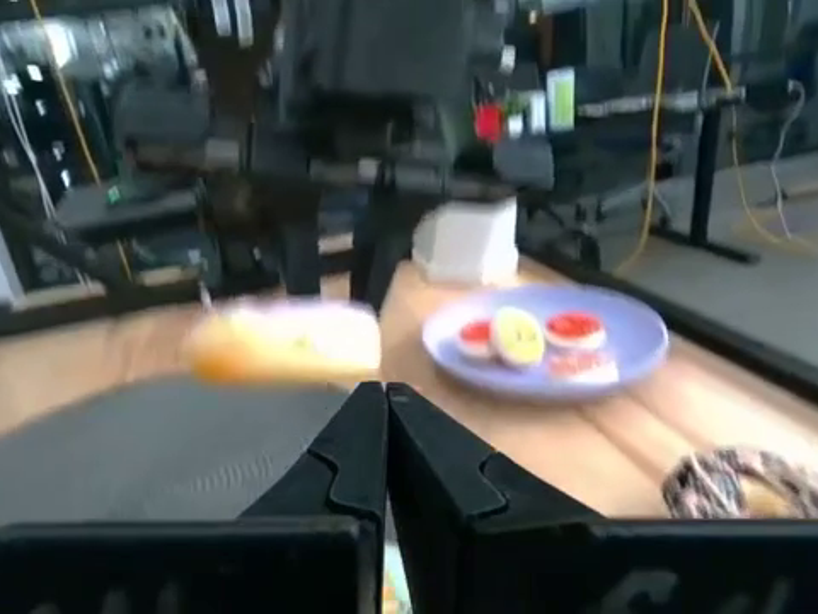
(1) Does the lavender plate at (636, 347) come after or before the image centre in a right-to-left scan?
Solution: Before.
(2) If this image were displayed normally, would the lavender plate at (636, 347) show up on the left or right half?
Solution: Right.
